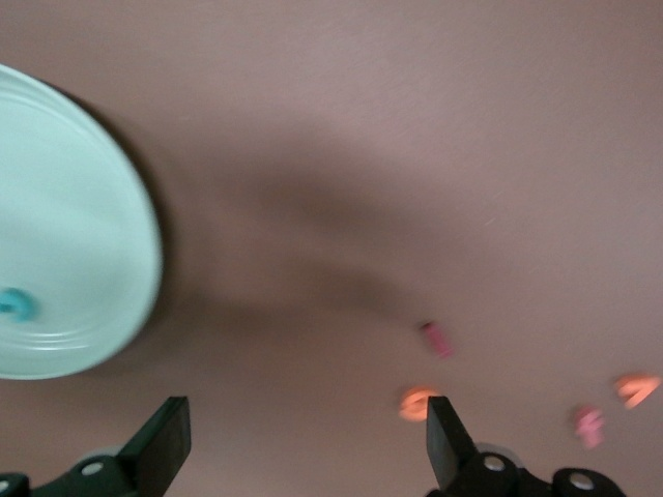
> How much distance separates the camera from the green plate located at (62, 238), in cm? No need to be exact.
It's 26 cm away.
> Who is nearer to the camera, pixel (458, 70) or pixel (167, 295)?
It's pixel (458, 70).
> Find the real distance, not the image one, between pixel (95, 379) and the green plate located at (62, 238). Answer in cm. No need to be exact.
I'd say 11 cm.
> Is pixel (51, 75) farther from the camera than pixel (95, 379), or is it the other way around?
Pixel (95, 379) sits farther back.
